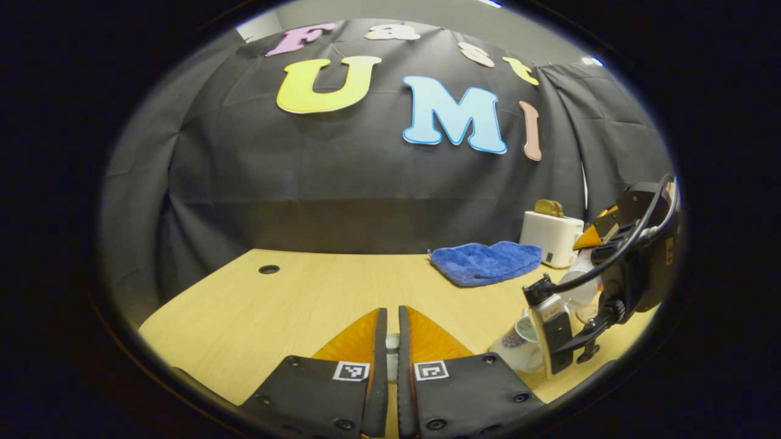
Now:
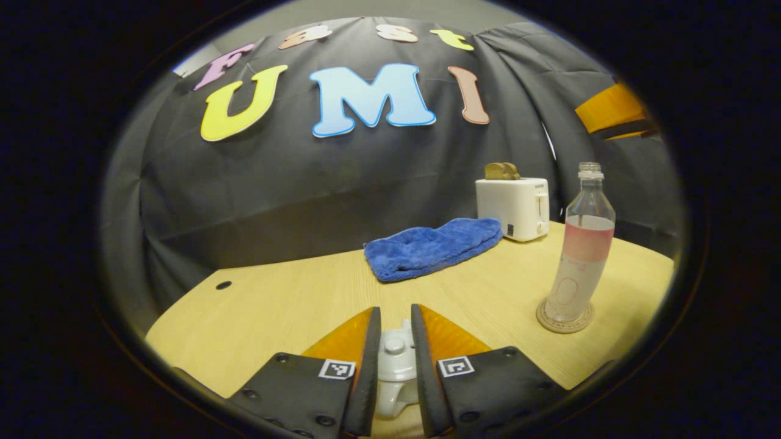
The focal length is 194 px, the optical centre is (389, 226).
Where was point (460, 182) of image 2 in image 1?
[510, 210]
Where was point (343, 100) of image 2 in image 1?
[433, 112]
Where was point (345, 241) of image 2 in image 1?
[406, 245]
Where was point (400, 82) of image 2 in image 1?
[482, 108]
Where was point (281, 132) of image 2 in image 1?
[368, 124]
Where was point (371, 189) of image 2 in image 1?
[444, 201]
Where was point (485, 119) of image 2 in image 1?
[539, 156]
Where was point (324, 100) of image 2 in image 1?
[417, 107]
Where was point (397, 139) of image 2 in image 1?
[471, 161]
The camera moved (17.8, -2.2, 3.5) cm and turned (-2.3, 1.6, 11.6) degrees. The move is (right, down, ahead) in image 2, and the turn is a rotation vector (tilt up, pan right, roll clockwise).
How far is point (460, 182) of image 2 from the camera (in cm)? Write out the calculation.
Match in image 1: (510, 210)
Lens distortion: too large to triangulate
Estimated depth ≈ 59.0 cm
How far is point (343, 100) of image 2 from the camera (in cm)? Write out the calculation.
Match in image 1: (433, 112)
Lens distortion: too large to triangulate
Estimated depth ≈ 46.6 cm
